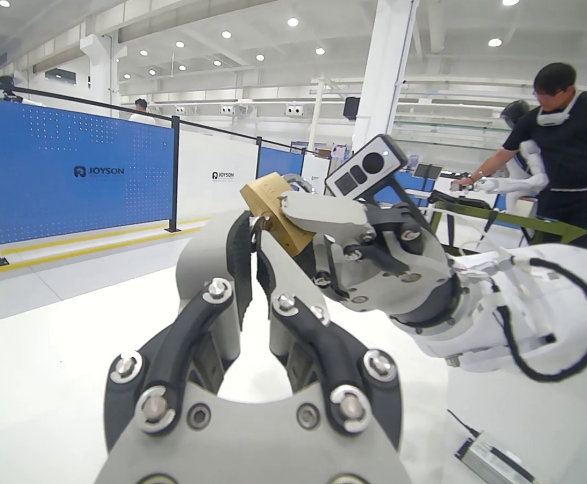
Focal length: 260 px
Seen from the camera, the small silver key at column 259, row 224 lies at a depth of 14 cm.
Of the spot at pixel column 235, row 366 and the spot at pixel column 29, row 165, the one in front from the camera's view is the spot at pixel column 235, row 366.
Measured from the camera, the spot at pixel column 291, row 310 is 8 cm away.
